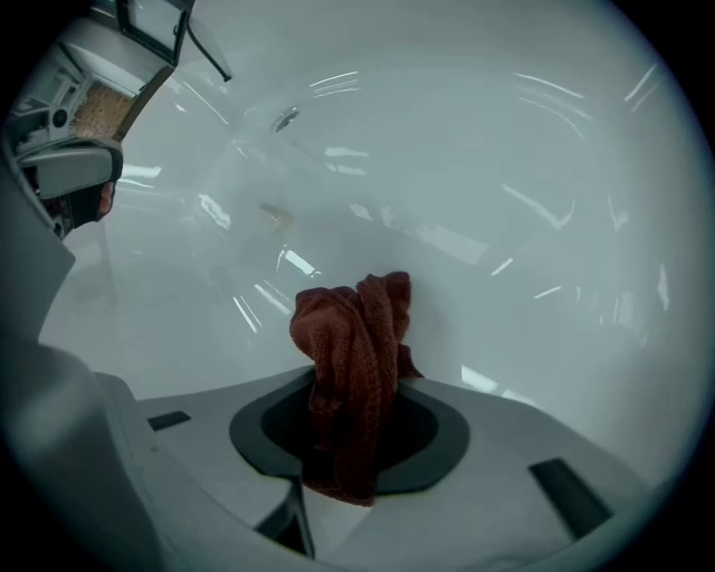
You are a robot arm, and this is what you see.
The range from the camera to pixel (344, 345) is 91 millimetres.
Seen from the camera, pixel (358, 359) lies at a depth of 88 millimetres.
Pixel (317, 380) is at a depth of 86 millimetres.
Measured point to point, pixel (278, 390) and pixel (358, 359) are 44 millimetres apart.
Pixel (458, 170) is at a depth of 119 millimetres.
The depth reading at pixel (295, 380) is 81 millimetres.
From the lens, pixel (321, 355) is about 89 millimetres away.
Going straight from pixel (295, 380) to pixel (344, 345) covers 33 millimetres.
